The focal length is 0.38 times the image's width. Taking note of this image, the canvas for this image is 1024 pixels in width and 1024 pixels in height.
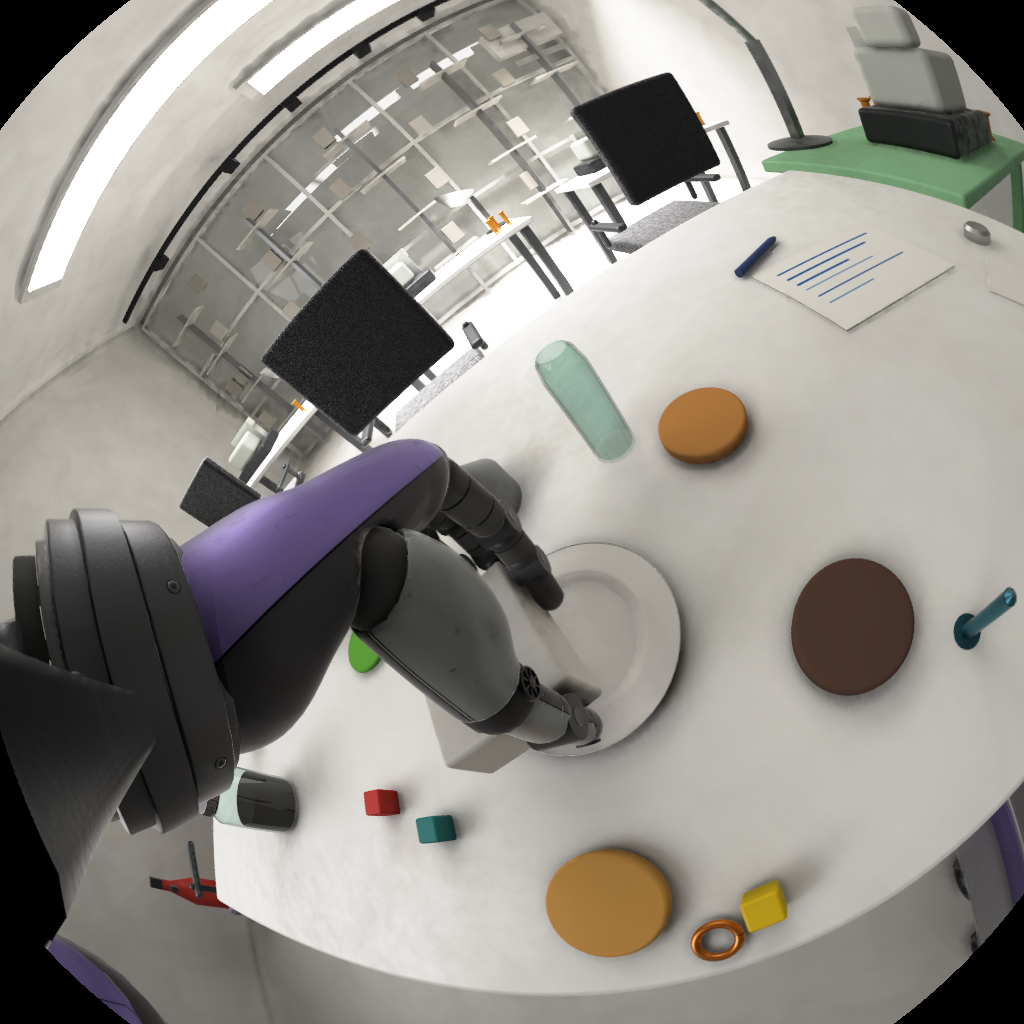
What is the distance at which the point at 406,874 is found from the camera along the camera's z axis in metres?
0.273

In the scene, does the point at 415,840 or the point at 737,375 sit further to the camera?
the point at 737,375

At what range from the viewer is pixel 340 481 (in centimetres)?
12.9

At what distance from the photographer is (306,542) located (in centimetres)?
9.8

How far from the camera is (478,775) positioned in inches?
12.18

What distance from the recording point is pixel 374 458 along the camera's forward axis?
0.156 metres

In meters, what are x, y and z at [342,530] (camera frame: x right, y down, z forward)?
(-0.053, 0.006, 0.112)

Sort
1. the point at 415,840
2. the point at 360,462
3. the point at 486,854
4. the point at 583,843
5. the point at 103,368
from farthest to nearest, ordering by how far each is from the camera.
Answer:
the point at 103,368
the point at 415,840
the point at 486,854
the point at 583,843
the point at 360,462

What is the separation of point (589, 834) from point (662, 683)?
13.9 cm

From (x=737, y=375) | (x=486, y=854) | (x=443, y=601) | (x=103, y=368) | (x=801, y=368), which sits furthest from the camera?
(x=103, y=368)

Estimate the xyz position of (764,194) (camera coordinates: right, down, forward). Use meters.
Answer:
(0.597, -0.750, 0.546)

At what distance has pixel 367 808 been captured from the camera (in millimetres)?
317

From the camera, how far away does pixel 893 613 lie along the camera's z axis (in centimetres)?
16.4

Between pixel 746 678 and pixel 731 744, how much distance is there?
0.166ft

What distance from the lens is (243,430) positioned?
2.509 meters

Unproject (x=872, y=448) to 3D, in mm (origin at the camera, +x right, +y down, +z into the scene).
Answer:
(325, -57, 236)

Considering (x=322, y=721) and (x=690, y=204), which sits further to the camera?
(x=690, y=204)

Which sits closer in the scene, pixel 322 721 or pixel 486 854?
pixel 486 854

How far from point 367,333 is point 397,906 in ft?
4.010

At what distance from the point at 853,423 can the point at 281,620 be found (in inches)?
17.13

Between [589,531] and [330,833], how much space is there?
1.753ft

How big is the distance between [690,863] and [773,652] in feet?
0.555

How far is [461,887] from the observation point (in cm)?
24.0
